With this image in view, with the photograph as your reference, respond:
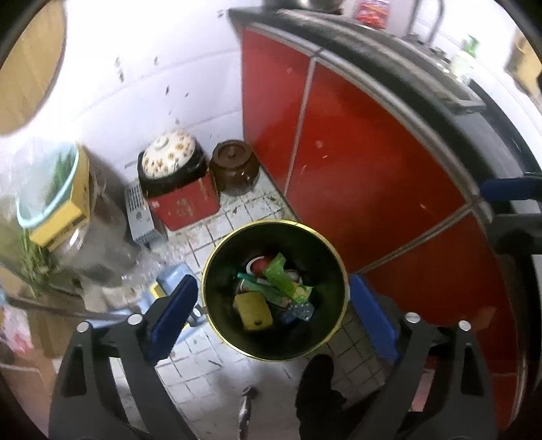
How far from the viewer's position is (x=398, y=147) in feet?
0.902

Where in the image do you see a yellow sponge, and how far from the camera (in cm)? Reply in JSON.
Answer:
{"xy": [253, 310], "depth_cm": 42.7}

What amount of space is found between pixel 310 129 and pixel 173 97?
0.525m

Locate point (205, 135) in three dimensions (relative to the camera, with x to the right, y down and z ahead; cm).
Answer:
(-29.8, -37.8, 84.9)

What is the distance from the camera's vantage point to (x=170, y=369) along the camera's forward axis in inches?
23.70

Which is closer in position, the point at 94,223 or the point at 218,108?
the point at 94,223

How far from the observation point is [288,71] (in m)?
0.419

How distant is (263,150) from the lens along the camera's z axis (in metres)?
0.815

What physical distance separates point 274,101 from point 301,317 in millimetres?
592

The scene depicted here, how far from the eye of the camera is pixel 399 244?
36.8cm

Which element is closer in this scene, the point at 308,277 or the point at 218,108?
the point at 308,277

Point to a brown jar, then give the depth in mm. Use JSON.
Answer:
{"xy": [234, 168], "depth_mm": 789}

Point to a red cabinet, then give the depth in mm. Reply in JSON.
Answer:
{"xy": [356, 162], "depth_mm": 390}

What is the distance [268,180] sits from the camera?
0.999 m

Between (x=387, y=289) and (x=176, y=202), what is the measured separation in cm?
74.1

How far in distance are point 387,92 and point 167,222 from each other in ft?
2.768

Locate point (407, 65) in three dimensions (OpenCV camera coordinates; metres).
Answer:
(0.205, -0.234, 0.198)

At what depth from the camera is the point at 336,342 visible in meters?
0.702

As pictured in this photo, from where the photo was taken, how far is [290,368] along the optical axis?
2.131 feet

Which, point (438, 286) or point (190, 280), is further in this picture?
point (438, 286)

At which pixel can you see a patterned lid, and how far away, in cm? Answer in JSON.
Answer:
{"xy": [169, 155], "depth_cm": 62.1}
